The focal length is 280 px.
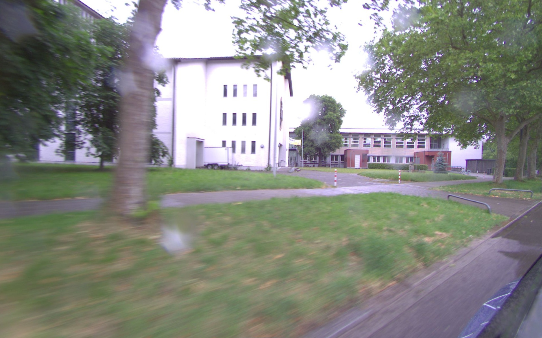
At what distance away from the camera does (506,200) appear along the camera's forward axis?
40.6 ft

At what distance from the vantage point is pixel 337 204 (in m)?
7.94

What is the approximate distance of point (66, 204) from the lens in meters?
6.52

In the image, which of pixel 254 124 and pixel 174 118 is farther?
pixel 254 124

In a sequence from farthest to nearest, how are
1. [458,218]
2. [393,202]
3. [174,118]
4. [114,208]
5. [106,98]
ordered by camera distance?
[174,118], [106,98], [393,202], [458,218], [114,208]

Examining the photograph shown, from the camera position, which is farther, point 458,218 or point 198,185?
point 198,185

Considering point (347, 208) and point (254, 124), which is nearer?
point (347, 208)

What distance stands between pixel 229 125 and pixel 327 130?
97.1 feet

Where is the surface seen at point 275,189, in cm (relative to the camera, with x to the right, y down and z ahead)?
(37, 96, 1197)

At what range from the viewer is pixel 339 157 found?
66.1 metres

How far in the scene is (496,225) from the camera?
23.2 feet

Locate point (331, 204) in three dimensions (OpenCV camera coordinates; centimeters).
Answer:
(179, 103, 780)

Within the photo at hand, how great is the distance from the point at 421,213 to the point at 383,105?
1843cm

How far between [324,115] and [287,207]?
51856 millimetres

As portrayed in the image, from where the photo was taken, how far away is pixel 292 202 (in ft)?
26.1

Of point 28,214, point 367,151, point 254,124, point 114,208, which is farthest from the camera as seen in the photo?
point 367,151

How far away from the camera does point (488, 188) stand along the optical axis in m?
17.2

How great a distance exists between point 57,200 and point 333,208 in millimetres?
7008

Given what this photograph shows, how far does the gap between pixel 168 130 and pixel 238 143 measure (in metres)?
7.82

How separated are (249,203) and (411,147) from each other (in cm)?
6501

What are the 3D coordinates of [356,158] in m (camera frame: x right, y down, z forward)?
(18.36, -1.50, 57.81)

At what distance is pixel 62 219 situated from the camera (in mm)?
4593

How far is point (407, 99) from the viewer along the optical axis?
22.1 metres
